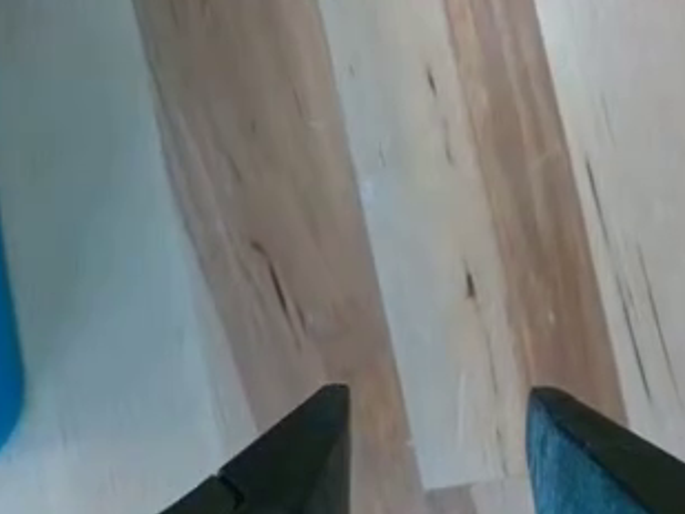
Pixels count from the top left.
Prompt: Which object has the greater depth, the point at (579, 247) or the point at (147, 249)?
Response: the point at (147, 249)

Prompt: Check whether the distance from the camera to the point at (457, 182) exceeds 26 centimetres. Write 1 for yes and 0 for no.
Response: 0

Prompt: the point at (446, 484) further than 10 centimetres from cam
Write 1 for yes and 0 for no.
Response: 1

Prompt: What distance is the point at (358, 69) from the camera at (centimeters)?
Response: about 16.2 centimetres

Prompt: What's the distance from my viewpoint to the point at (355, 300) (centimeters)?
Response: about 15.8 centimetres

